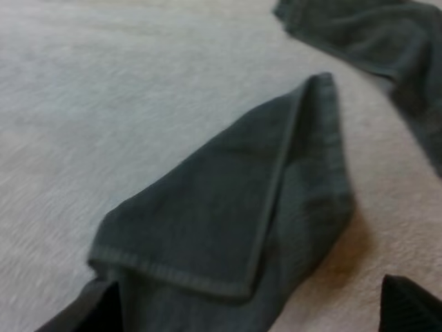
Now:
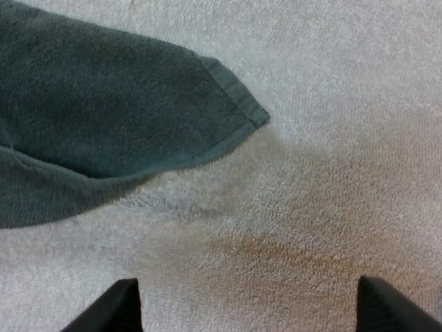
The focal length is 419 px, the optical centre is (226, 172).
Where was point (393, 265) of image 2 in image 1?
out of view
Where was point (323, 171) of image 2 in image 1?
out of view
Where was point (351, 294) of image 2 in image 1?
out of view
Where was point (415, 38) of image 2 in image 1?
out of view
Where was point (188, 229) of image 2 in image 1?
out of view
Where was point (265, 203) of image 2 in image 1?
out of view
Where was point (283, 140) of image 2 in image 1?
out of view
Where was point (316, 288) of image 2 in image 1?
out of view
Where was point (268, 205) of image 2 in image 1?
out of view
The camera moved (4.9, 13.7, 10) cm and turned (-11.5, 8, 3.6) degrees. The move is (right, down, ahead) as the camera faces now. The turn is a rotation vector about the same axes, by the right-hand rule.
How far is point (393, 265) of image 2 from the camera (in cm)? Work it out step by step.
Match in image 1: out of view, so can't triangulate
Depth by eye ≈ 31.0 cm
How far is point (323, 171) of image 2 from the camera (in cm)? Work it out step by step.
Match in image 1: out of view, so can't triangulate
Depth by eye ≈ 31.5 cm
